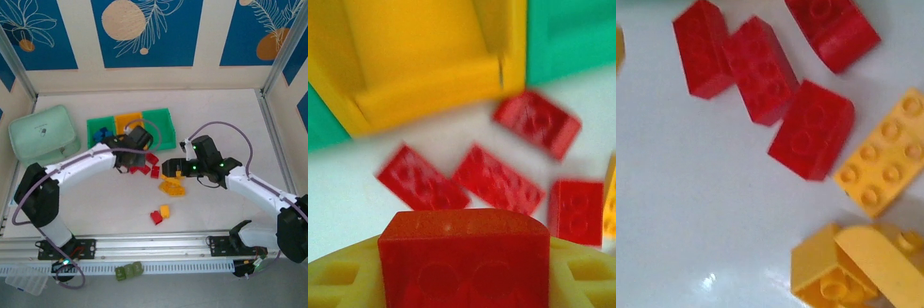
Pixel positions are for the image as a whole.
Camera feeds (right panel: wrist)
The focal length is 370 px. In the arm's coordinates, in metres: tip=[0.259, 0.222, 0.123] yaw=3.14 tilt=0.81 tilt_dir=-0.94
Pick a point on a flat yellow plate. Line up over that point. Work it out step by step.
Flat yellow plate: pixel (897, 151)
Spot straight below the gripper: (884, 247)
Gap right in the picture: about 0.002 m
Gap up in the picture: about 0.044 m
Picture right, in the arm's axes = (cos(yaw), sin(yaw)) = (cos(3.14), sin(3.14)) = (-1.000, 0.002)
Picture up, in the arm's axes = (-sin(yaw), cos(yaw)) = (-0.002, -1.000)
Move = gap right * picture right + gap up * picture up = 0.002 * (-1.000, 0.002) + 0.044 * (-0.002, -1.000) = (-0.002, -0.044) m
Goal = tip + move = (0.259, 0.222) + (-0.002, -0.044) = (0.257, 0.178) m
Distance to move = sqrt((-0.002)^2 + (-0.044)^2) = 0.044 m
Lined up already (within 0.02 m)? 0.044 >= 0.02, so no
